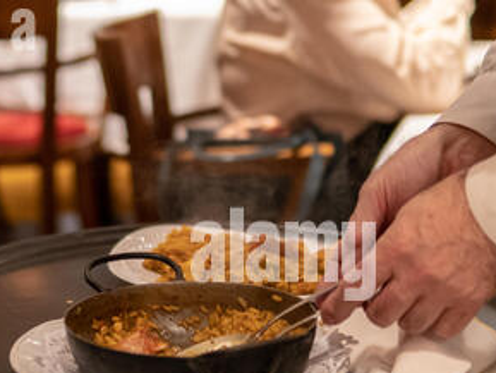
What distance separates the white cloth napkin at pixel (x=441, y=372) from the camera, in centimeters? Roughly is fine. about 117 cm
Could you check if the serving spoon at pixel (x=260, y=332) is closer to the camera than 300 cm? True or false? true
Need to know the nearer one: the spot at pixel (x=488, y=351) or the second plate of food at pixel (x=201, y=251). the spot at pixel (x=488, y=351)
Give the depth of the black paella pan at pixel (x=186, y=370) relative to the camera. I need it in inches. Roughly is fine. about 43 in
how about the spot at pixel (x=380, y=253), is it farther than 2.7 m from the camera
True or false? false
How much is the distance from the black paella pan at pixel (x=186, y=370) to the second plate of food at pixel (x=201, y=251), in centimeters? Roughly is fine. about 35 cm
